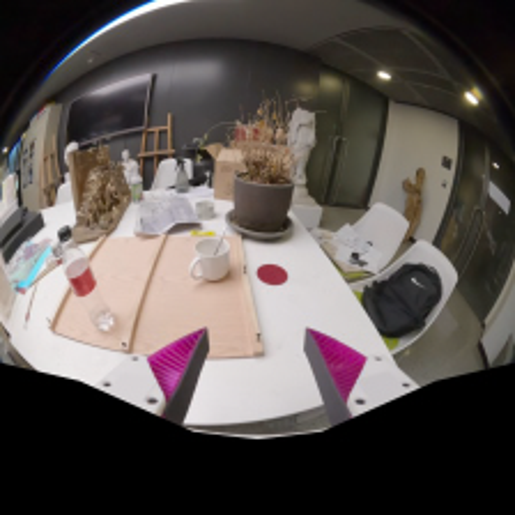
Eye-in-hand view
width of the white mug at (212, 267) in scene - 8 cm
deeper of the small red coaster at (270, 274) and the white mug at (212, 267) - the small red coaster
